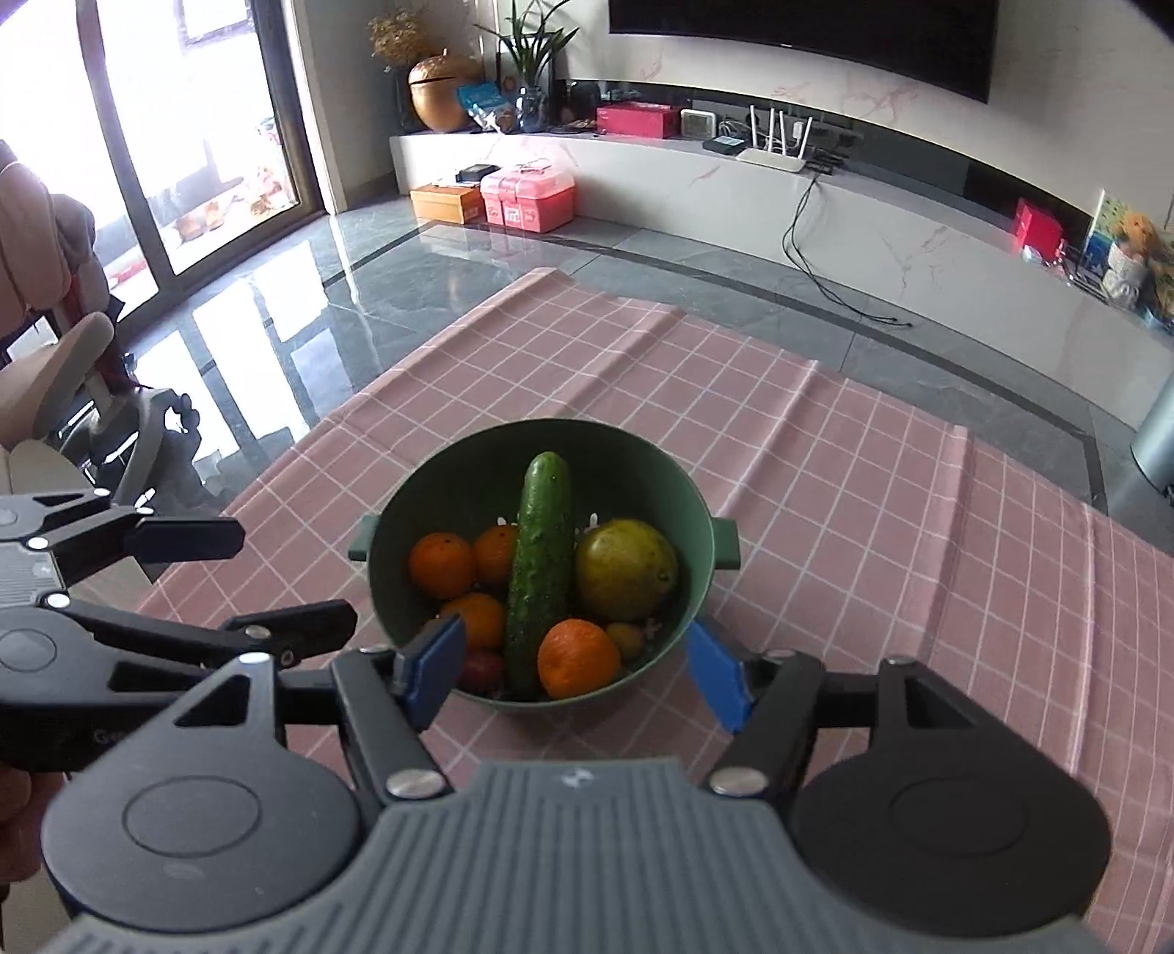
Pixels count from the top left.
**Do you know how wide the small orange at (577, 654) is? A rough figure will do.**
0.04 m

**Tell me if the yellow fruit at (625, 564) would slide into a 0.03 m opening without touching the sides. Answer yes or no.**
no

**Let me check the distance from the cucumber at (544, 558) to the green bowl at (470, 485). A rough figure will do.**
0.09 m

**camera to the small orange at (577, 654) distance pls
A rough figure will do.**
0.28 m

**I want to know how far the yellow fruit at (625, 564) is from the camera. A rough figure will do.**
0.32 m

